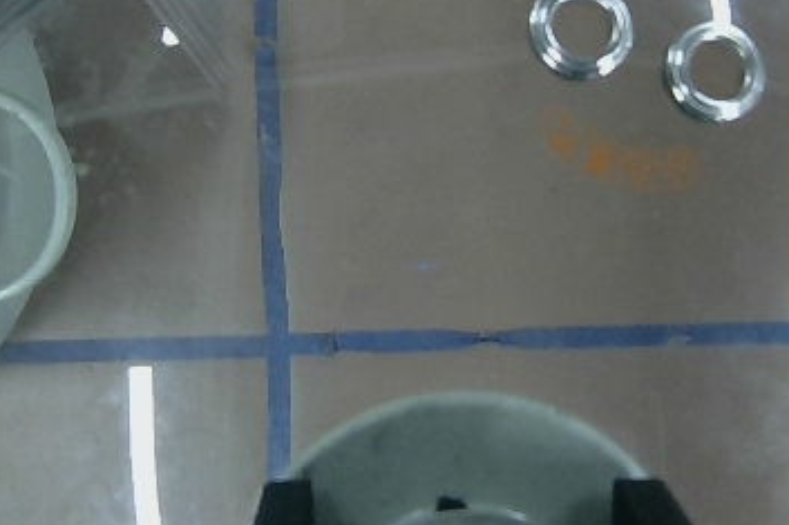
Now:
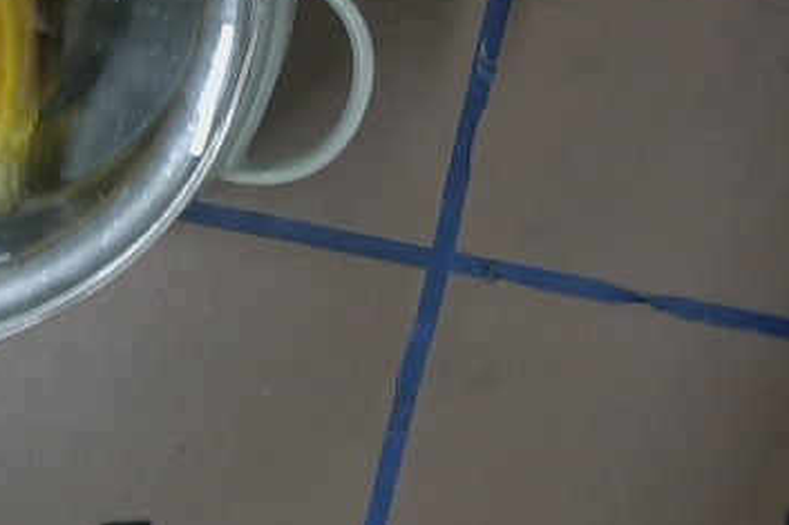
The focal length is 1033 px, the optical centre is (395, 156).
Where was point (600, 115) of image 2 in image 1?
[392, 167]
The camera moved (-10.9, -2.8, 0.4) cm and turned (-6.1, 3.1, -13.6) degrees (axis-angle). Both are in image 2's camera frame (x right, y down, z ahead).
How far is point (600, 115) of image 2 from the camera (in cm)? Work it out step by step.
Match in image 1: (392, 167)
Lens distortion: small
Without the rotation = (392, 167) rotated by (6.1, -3.1, 13.6) degrees = (347, 50)
Disparity in x = 347 - 600 = -253 px
Pixels from centre = 347 - 395 = -48 px
Depth = (focal length * move right - pixels from centre * move ahead) / disparity = (1033 * (-10.9) - (-48) * 0.4) / (-253) = (-11259.7 - (-19.2)) / (-253) = -11240.5 / (-253) = 44.4 cm
